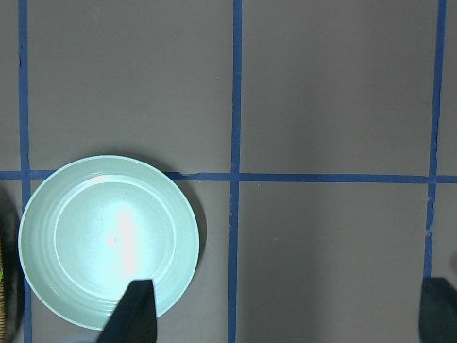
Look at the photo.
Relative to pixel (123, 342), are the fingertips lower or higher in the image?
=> higher
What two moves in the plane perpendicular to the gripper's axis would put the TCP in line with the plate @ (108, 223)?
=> left by 0.187 meters and down by 0.079 meters
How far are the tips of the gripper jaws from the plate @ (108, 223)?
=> approximately 0.388 meters
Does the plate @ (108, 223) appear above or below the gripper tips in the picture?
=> above
